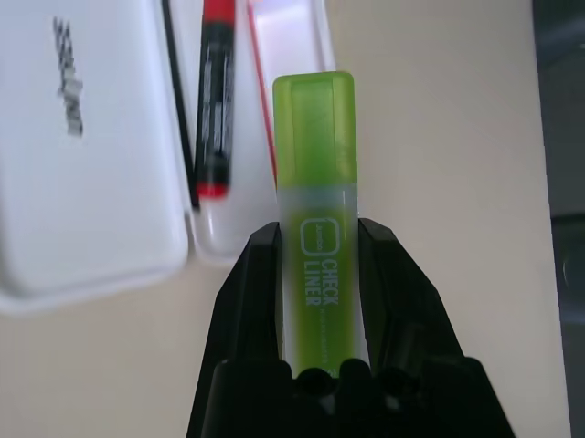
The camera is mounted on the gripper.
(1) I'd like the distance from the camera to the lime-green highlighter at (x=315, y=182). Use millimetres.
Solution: The camera is 107 millimetres from the lime-green highlighter at (x=315, y=182).
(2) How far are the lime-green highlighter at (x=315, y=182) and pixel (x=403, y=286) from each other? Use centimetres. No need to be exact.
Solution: The distance is about 4 centimetres.
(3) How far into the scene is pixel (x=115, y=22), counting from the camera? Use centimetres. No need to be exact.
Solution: It's roughly 19 centimetres from the lens.
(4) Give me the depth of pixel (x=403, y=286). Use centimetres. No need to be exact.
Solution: It's roughly 8 centimetres from the lens.
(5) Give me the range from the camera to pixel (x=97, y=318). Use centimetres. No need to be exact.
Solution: I'd estimate 21 centimetres.
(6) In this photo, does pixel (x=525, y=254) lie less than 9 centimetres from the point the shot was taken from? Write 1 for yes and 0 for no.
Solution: 0
